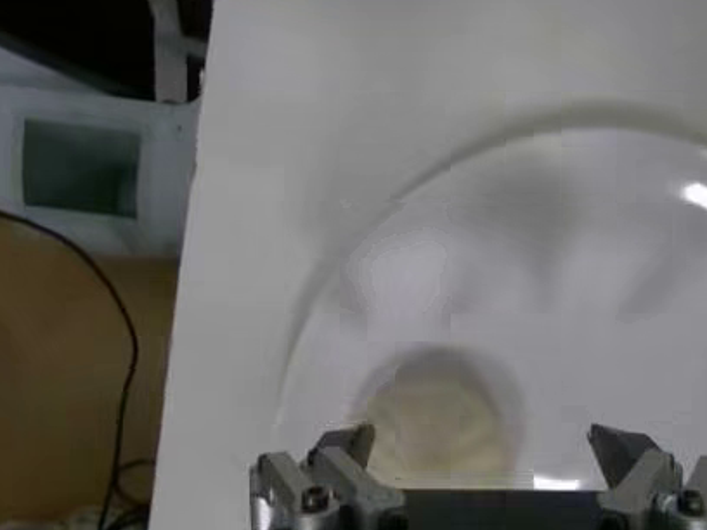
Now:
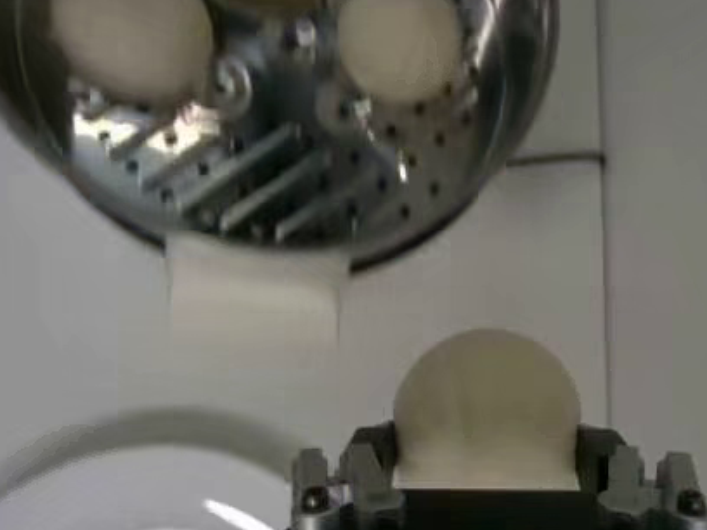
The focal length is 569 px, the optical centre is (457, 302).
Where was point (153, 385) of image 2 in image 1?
[602, 107]
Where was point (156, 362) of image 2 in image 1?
[608, 76]
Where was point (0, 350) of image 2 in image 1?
[417, 41]
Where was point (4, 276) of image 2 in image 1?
out of view
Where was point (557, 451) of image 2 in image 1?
moved
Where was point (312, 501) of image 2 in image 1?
on the gripper
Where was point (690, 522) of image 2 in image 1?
on the gripper
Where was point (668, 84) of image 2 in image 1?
out of view
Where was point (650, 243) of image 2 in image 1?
out of view
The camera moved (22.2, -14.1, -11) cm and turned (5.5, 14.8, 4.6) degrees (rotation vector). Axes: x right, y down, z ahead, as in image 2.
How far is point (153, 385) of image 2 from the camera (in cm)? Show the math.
Same point in image 1: (602, 107)
Lens distortion: small
Without the rotation = (602, 107) rotated by (-5.5, -14.8, -4.6) degrees = (437, 166)
Disparity in x = 437 - 153 = 284 px
Pixels from centre = 437 - 457 = -20 px
Depth = (focal length · move right - pixels from centre · move ahead) / disparity = (569 · 22.2 - (-20) · (-11)) / 284 = (12631.8 - 220) / 284 = 12411.8 / 284 = 43.7 cm
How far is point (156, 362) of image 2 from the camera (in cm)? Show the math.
Same point in image 1: (608, 76)
Lens distortion: small
Without the rotation = (608, 76) rotated by (-5.5, -14.8, -4.6) degrees = (440, 138)
Disparity in x = 440 - 156 = 284 px
Pixels from centre = 440 - 457 = -17 px
Depth = (focal length · move right - pixels from centre · move ahead) / disparity = (569 · 22.2 - (-17) · (-11)) / 284 = (12631.8 - 187) / 284 = 12444.8 / 284 = 43.8 cm
